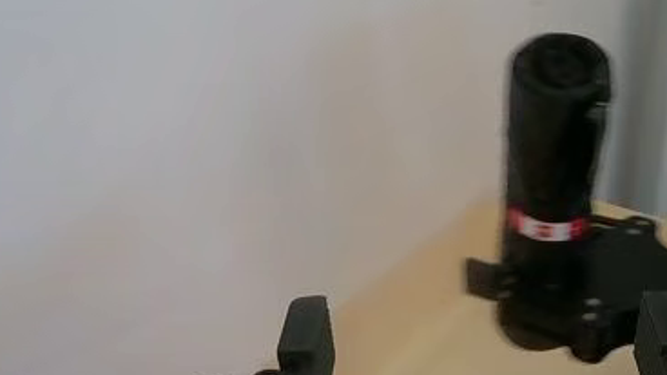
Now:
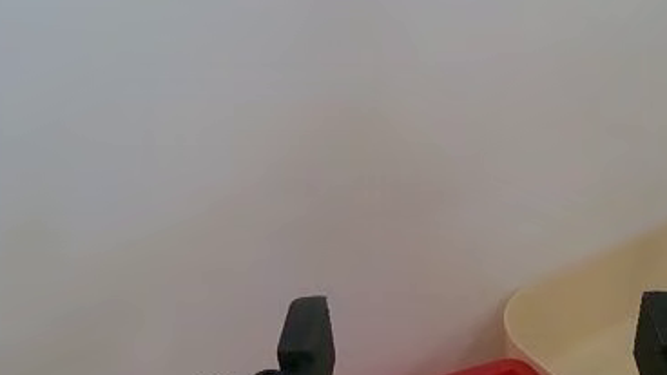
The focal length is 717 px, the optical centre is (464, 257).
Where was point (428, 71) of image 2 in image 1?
[63, 171]
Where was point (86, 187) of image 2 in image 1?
out of view
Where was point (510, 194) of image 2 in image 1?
[211, 276]
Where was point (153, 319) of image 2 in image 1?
out of view
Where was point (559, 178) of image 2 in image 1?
[267, 243]
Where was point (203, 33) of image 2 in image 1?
out of view
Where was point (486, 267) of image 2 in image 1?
[202, 358]
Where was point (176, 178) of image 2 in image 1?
out of view
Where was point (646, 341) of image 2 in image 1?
on the gripper
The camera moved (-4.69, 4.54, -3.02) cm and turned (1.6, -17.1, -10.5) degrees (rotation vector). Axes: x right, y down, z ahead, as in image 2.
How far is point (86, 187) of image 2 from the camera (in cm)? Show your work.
In image 1: out of view, so can't triangulate
Depth ~ 28.3 cm
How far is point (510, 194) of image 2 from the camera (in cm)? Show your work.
In image 1: (211, 276)
Lens distortion: small
With the camera's turn undone = (211, 276) rotated by (-1.6, 17.1, 10.5) degrees = (433, 270)
Disparity in x = 433 - 510 = -77 px
Pixels from centre = 433 - 464 = -31 px
Depth = (focal length * move right - pixels from centre * move ahead) / disparity = (717 * (-4.69) - (-31) * (-3.02)) / (-77) = (-3362.73 - 93.62) / (-77) = -3456.35 / (-77) = 44.9 cm
